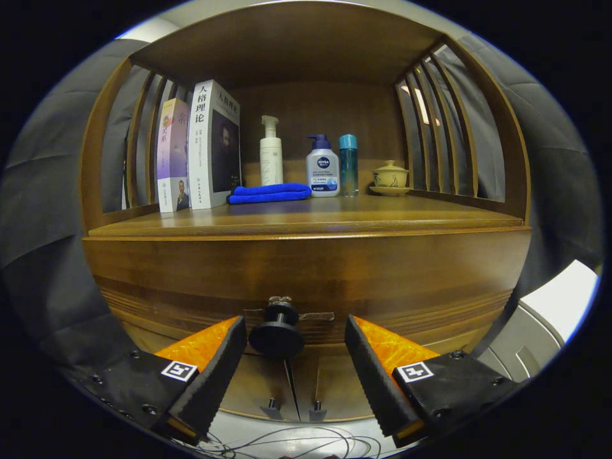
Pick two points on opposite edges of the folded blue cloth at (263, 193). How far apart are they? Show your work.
Actual size ≈ 13.4 cm
Opposite edges: (229, 196), (311, 190)
Size in the image = sqrt((311 - 229)^2 + (196 - 190)^2) = 82 px
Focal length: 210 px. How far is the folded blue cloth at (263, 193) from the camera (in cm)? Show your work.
Depth = focal length * actual size / size in the image = 210 * 13.4 / 82 = 34.3 cm
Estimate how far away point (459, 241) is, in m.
0.139
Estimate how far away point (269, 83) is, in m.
0.400
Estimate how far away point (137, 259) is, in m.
0.157
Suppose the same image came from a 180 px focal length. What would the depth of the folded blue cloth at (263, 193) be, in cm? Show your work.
Depth = focal length * actual size / size in the image = 180 * 13.4 / 82 = 29.4 cm
